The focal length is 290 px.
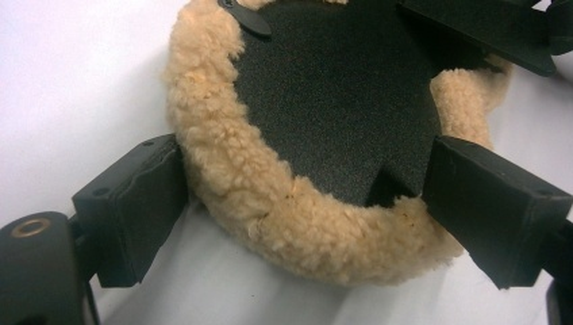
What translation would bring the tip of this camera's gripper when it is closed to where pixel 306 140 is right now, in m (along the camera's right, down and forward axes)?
(0.002, -0.003, -0.009)

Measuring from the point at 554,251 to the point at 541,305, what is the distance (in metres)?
0.093

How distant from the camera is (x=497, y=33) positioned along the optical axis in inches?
5.46

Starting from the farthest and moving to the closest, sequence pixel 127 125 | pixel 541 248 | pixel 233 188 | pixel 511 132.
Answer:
pixel 511 132 → pixel 127 125 → pixel 233 188 → pixel 541 248

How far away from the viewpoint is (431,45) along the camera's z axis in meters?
0.147

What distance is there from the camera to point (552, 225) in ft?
0.198

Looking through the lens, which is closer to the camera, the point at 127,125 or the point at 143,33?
the point at 127,125

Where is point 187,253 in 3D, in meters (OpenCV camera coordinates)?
(-0.031, 0.028, 0.091)

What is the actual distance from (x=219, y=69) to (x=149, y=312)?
0.247 feet

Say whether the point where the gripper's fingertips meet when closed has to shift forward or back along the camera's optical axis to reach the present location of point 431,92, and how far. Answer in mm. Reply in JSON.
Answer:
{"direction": "forward", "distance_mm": 23}

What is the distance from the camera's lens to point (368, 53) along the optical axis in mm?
129

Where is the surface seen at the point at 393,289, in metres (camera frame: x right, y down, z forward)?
(0.039, 0.046, 0.107)

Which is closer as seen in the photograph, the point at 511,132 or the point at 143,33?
the point at 143,33

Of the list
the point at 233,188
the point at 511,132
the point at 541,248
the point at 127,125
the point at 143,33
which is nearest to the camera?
the point at 541,248

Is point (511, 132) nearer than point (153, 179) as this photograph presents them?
No

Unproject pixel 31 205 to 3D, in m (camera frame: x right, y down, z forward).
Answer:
(-0.074, 0.012, 0.084)

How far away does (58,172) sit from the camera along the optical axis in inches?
3.56

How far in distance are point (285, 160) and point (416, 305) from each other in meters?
0.072

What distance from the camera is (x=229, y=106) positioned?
9.1 cm

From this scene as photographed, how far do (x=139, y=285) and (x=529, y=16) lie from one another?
0.646 ft

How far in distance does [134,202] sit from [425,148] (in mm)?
99

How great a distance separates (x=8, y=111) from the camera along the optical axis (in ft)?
0.310

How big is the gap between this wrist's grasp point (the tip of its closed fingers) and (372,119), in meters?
0.030

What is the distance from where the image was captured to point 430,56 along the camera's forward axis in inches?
5.64

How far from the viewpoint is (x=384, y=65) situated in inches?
5.09

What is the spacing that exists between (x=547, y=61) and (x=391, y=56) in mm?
71

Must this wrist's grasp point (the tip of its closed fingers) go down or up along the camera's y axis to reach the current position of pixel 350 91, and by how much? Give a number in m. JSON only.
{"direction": "up", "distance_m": 0.023}
